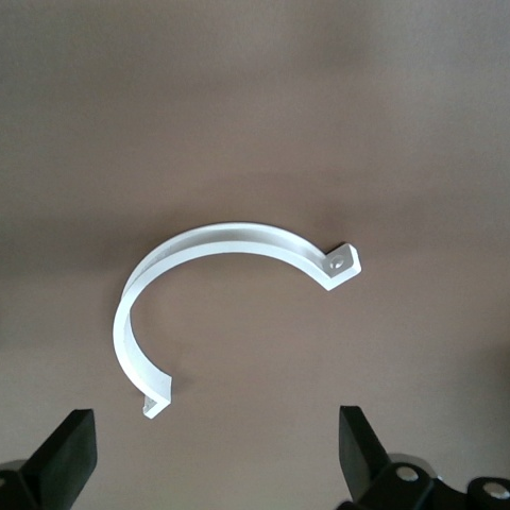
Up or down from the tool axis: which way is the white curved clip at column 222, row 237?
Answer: up
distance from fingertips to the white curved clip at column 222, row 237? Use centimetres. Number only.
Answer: 11.2
